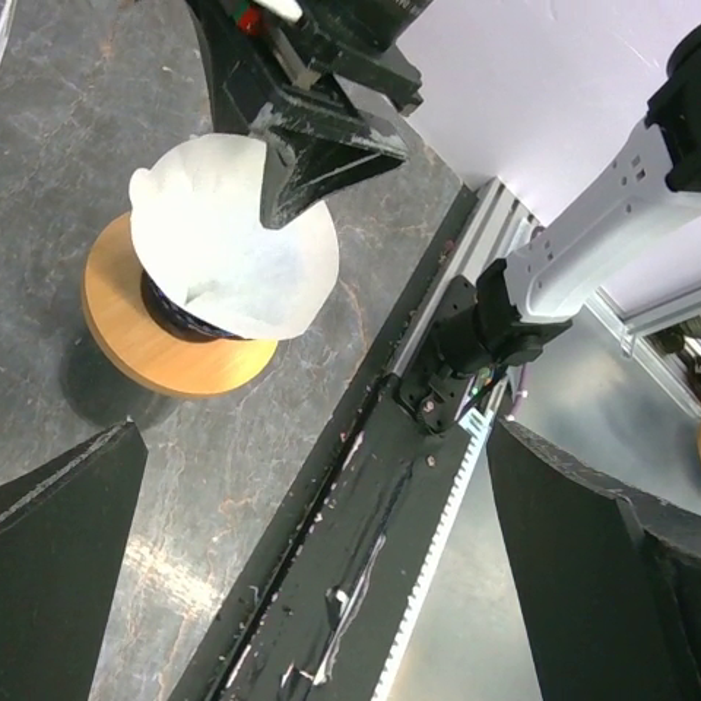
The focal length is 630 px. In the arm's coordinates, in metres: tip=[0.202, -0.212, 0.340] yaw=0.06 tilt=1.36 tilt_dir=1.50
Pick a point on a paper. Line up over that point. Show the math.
Paper: pixel (244, 273)
Going straight down, the gripper lands at: (56, 569)
Error right in the image: about 0.034 m
Error up in the image: about 0.123 m
Image right, in the arm's axes = (cos(yaw), sin(yaw)) = (cos(0.06), sin(0.06)) = (0.998, 0.060)
Image up, in the arm's axes = (-sin(yaw), cos(yaw)) = (-0.060, 0.998)
Move = error right * image right + error up * image up = 0.034 * (0.998, 0.060) + 0.123 * (-0.060, 0.998) = (0.027, 0.125) m
New position = tip + move = (0.202, -0.212) + (0.027, 0.125) = (0.229, -0.087) m
Length of the move = sqrt(0.027^2 + 0.125^2) = 0.128 m
Already lined up (within 0.02 m)? 0.128 >= 0.02, so no
